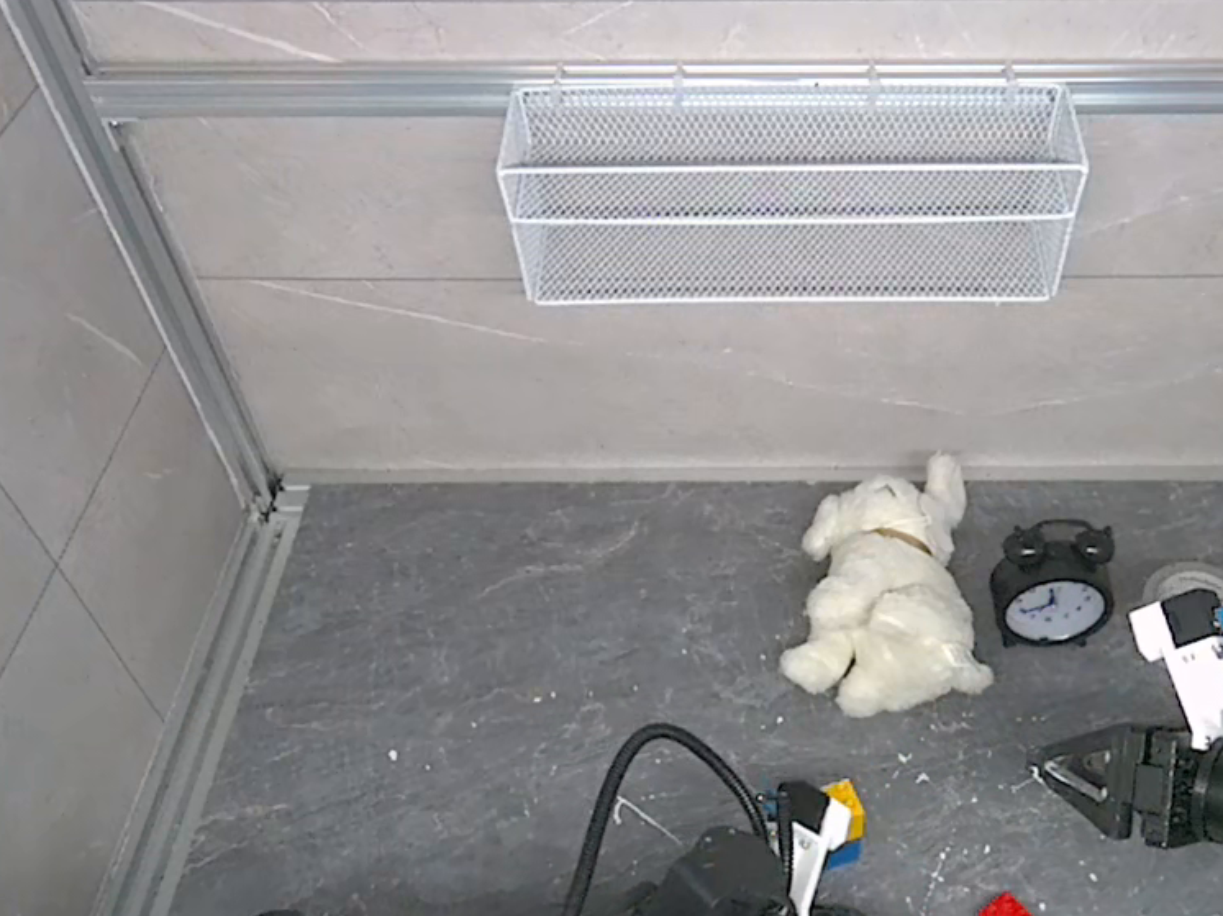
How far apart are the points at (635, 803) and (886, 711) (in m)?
0.230
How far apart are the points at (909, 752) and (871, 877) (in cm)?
12.3
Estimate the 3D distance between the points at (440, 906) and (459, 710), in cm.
18.6
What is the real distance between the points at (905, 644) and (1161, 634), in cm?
30.8
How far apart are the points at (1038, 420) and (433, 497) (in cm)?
62.2
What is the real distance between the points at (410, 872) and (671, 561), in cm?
37.9
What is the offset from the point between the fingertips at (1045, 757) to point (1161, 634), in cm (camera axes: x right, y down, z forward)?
5.7, -8.1, -5.3
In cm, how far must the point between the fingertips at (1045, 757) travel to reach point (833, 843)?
15.3
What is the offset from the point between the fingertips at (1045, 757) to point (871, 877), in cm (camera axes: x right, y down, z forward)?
-9.4, 12.3, 18.8
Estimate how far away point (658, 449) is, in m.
1.250
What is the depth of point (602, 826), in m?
0.692
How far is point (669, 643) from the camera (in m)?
1.104
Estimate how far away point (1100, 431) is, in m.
1.236
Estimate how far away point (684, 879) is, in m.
0.676
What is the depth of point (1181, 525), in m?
1.197
